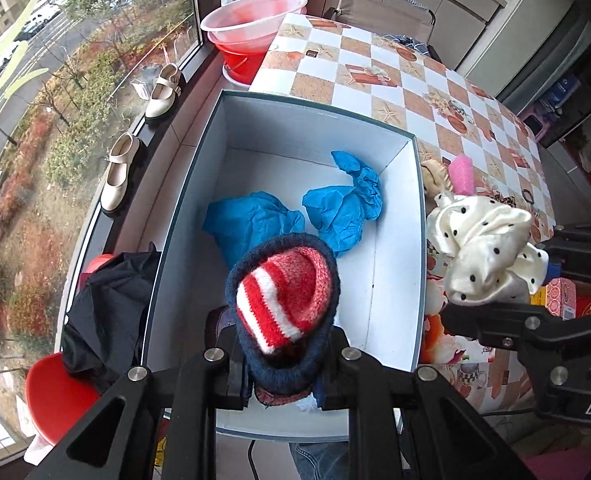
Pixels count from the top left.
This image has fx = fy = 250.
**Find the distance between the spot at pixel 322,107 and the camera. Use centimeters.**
Somewhere near 22.0 centimeters.

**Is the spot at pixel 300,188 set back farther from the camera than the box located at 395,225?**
yes

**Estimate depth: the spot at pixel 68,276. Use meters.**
Looks like 0.553 meters.

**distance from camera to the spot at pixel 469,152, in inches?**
Looks like 14.8 inches.

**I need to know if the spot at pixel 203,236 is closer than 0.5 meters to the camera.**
yes

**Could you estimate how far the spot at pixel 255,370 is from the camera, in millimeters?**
The depth is 68 millimeters.

